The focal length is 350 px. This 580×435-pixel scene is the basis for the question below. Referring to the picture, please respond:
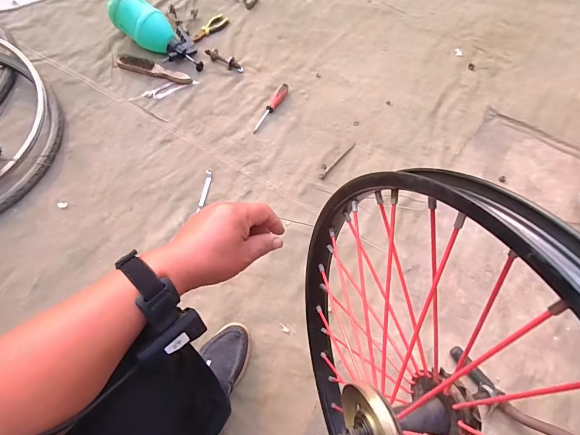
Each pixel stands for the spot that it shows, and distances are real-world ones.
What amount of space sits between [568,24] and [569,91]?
31.6 cm

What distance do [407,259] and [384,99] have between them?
0.528 metres

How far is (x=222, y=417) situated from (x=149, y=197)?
581 millimetres

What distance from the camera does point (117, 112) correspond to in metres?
1.049

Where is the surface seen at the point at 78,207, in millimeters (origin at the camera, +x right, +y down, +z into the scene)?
(-559, -27, 910)

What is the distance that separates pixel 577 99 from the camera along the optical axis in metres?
1.218

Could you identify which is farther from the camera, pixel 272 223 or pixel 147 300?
pixel 272 223

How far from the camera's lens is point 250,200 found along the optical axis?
975 millimetres

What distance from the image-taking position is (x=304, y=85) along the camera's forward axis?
1.152m

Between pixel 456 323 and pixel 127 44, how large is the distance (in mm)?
1262

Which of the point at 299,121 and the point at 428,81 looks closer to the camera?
the point at 299,121

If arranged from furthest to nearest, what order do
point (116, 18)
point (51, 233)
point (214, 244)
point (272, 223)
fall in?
point (116, 18) → point (51, 233) → point (272, 223) → point (214, 244)

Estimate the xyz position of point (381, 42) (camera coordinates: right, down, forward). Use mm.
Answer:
(305, -589, 1255)

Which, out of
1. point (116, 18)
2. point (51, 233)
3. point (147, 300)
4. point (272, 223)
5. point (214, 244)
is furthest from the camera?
point (116, 18)

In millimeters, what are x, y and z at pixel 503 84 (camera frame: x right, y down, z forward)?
(694, -432, 1225)

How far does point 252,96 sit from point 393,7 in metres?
0.646

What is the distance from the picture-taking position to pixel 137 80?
109.8 centimetres

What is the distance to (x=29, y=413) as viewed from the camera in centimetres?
24.2

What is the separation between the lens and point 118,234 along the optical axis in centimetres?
88.5

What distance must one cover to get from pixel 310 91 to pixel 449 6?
2.167 feet

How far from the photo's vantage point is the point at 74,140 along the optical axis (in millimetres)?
991

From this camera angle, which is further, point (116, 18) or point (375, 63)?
point (375, 63)

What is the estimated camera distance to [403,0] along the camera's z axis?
1344 millimetres
